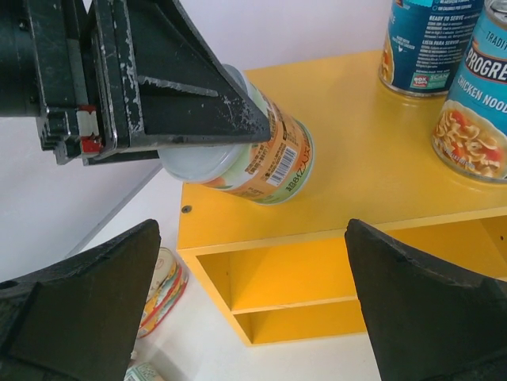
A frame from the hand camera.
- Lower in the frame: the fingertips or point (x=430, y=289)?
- point (x=430, y=289)
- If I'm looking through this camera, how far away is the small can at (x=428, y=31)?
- 26.1 cm
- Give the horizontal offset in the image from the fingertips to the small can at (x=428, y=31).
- 15.0 cm right
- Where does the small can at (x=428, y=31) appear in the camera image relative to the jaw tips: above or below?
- above
